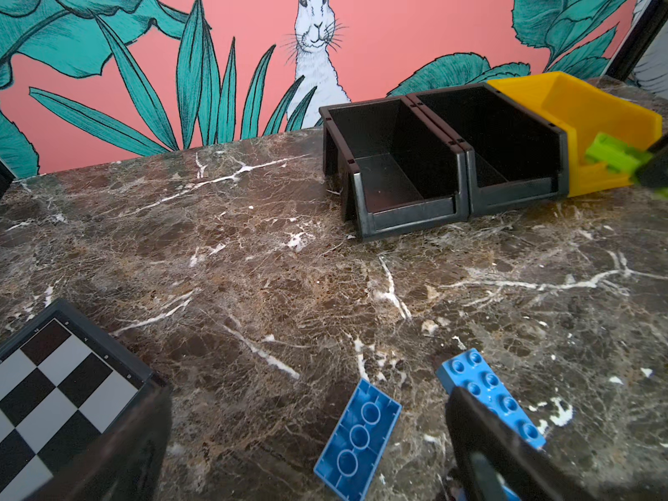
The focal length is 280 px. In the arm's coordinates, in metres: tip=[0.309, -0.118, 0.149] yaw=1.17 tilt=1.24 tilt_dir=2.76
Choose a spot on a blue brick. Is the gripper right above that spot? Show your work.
Blue brick: at (465, 371)
Going straight down, the gripper lands at: (311, 472)
Error right in the image ≈ 0.116 m
Error up in the image ≈ 0.051 m
Image right, in the arm's axes = (cos(yaw), sin(yaw)) = (cos(1.17), sin(1.17)) = (0.390, 0.921)
Image up, in the arm's axes = (-sin(yaw), cos(yaw)) = (-0.921, 0.390)
Move = error right · image right + error up · image up = 0.116 · (0.390, 0.921) + 0.051 · (-0.921, 0.390) = (-0.002, 0.127) m
New position = tip + move = (0.309, -0.118) + (-0.002, 0.127) = (0.307, 0.009) m
Distance to move = √((-0.002)² + 0.127²) = 0.127 m
Lined up (within 0.02 m)? 0.127 ≥ 0.02, so no
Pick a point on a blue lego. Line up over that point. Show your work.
Blue lego: at (348, 461)
Going straight down, the gripper lands at: (311, 472)
Error right in the image ≈ 0.024 m
Error up in the image ≈ 0.003 m
Image right, in the arm's axes = (cos(yaw), sin(yaw)) = (cos(1.17), sin(1.17)) = (0.390, 0.921)
Image up, in the arm's axes = (-sin(yaw), cos(yaw)) = (-0.921, 0.390)
Move = error right · image right + error up · image up = 0.024 · (0.390, 0.921) + 0.003 · (-0.921, 0.390) = (0.007, 0.023) m
New position = tip + move = (0.309, -0.118) + (0.007, 0.023) = (0.316, -0.095) m
Distance to move = √(0.007² + 0.023²) = 0.024 m
Lined up before moving (within 0.02 m)? 0.024 ≥ 0.02, so no
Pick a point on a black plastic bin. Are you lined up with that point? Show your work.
Black plastic bin: at (395, 160)
Going straight down, the gripper lands at: (311, 472)
Error right in the image ≈ 0.131 m
Error up in the image ≈ 0.338 m
Image right, in the arm's axes = (cos(yaw), sin(yaw)) = (cos(1.17), sin(1.17)) = (0.390, 0.921)
Image up, in the arm's axes = (-sin(yaw), cos(yaw)) = (-0.921, 0.390)
Move = error right · image right + error up · image up = 0.131 · (0.390, 0.921) + 0.338 · (-0.921, 0.390) = (-0.260, 0.252) m
New position = tip + move = (0.309, -0.118) + (-0.260, 0.252) = (0.049, 0.134) m
Distance to move = √((-0.260)² + 0.252²) = 0.362 m
Lined up (within 0.02 m)? 0.362 ≥ 0.02, so no
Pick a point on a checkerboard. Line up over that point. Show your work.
Checkerboard: at (44, 402)
Going straight down, the gripper lands at: (311, 472)
Error right in the image ≈ -0.183 m
Error up in the image ≈ 0.033 m
Image right, in the arm's axes = (cos(yaw), sin(yaw)) = (cos(1.17), sin(1.17)) = (0.390, 0.921)
Image up, in the arm's axes = (-sin(yaw), cos(yaw)) = (-0.921, 0.390)
Move = error right · image right + error up · image up = -0.183 · (0.390, 0.921) + 0.033 · (-0.921, 0.390) = (-0.102, -0.156) m
New position = tip + move = (0.309, -0.118) + (-0.102, -0.156) = (0.207, -0.274) m
Distance to move = √((-0.102)² + (-0.156)²) = 0.186 m
Lined up before moving (within 0.02 m)? 0.186 ≥ 0.02, so no
